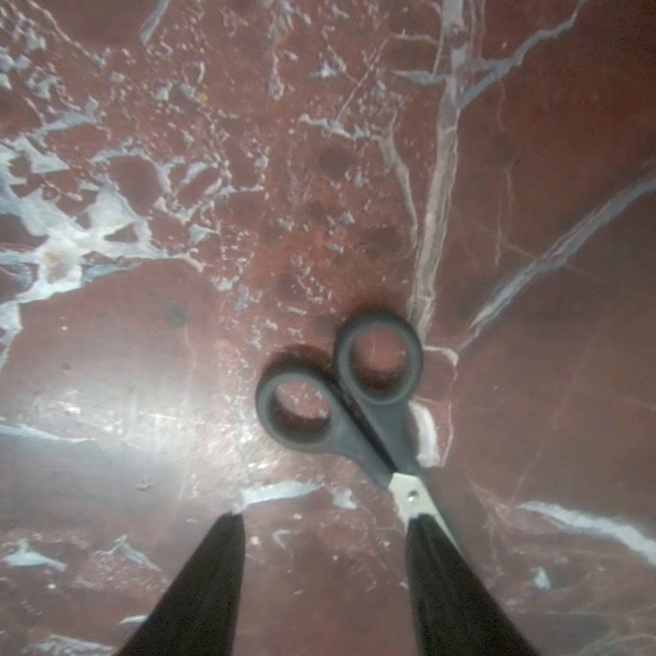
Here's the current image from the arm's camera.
forward gap from fingertips along the tool axis to the blue-handled scissors (inches) ... 1.8
lateral move to align with the blue-handled scissors (inches; positive means left) ... -0.6
